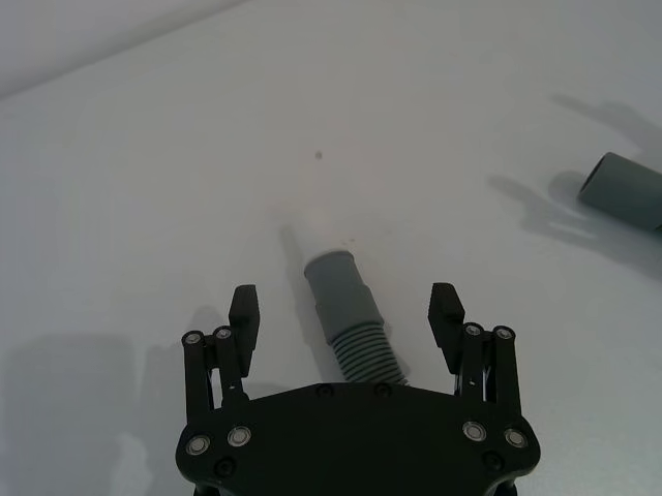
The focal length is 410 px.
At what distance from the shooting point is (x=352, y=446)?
0.093 meters

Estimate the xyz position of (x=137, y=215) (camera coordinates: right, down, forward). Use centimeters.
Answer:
(-10.4, -1.4, 21.6)

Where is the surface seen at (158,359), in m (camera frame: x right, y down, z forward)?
(-0.077, 0.052, 0.179)

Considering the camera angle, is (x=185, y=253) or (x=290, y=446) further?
(x=185, y=253)

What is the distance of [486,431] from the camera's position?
0.314 ft

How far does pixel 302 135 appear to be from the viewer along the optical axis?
237 mm

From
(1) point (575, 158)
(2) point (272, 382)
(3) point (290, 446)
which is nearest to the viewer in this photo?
(3) point (290, 446)

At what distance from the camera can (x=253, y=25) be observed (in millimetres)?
288

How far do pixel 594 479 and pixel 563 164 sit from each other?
159 mm

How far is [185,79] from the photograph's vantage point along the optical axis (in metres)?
0.261

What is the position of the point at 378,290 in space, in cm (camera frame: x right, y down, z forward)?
(2.1, 2.3, 19.1)

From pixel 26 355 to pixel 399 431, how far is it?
6.88 inches

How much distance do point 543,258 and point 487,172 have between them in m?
0.056

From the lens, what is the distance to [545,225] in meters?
0.212

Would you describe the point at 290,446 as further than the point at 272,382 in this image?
No

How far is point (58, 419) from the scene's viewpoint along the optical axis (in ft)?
0.550

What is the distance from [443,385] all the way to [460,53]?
0.715ft

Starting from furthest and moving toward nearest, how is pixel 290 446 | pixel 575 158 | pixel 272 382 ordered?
pixel 575 158 → pixel 272 382 → pixel 290 446

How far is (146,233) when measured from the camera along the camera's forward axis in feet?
0.693

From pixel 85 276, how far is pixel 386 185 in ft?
0.523

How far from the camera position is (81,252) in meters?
0.207

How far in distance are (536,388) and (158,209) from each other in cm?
20.2

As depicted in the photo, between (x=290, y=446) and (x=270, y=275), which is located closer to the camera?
(x=290, y=446)
